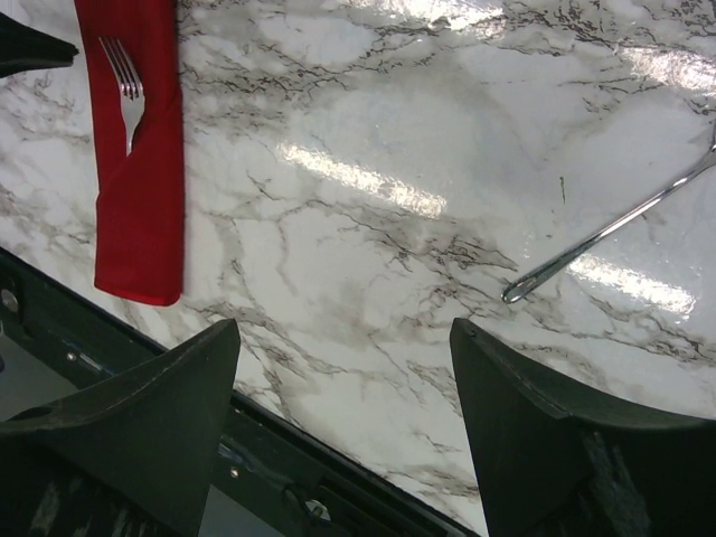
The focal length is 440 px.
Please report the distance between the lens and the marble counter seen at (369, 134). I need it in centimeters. The camera is 25.2 centimeters from the marble counter seen at (369, 134).
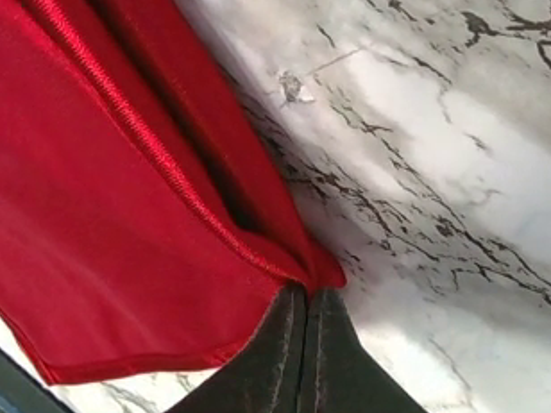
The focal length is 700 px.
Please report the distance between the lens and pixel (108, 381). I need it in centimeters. The camera is 30.3 centimeters from pixel (108, 381).
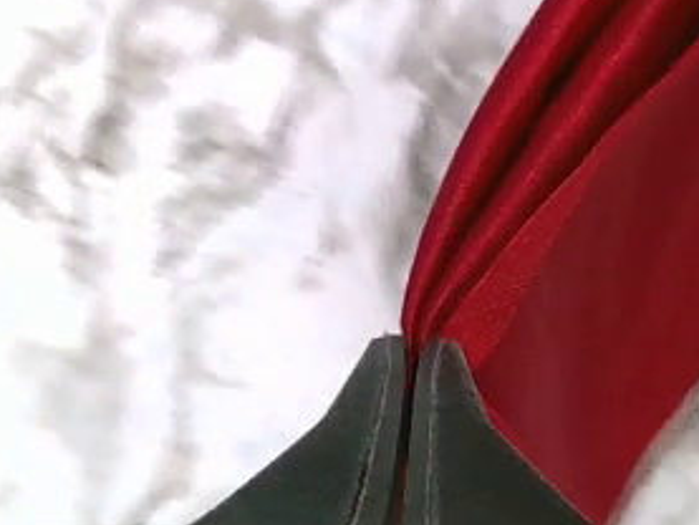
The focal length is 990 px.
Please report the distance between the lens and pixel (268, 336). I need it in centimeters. The camera is 38.3 centimeters from pixel (268, 336).
